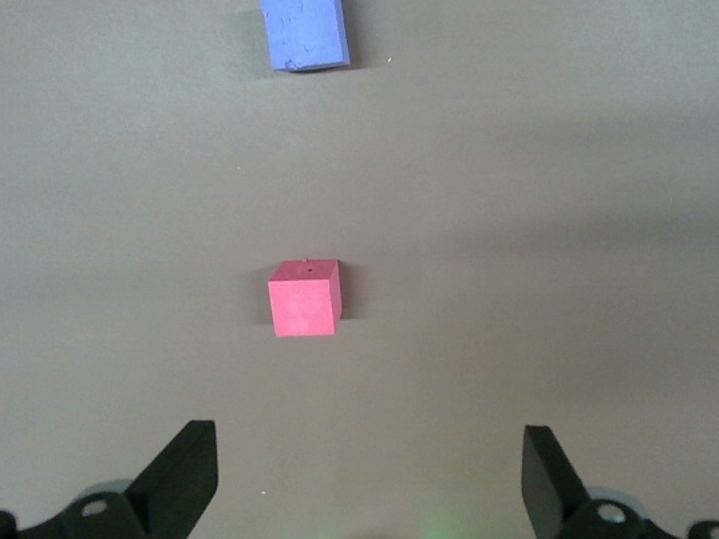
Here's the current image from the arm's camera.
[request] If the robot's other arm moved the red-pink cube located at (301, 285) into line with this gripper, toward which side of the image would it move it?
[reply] right
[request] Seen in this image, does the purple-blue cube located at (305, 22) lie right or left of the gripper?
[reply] left
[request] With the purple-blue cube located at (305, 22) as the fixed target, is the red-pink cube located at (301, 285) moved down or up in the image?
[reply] up
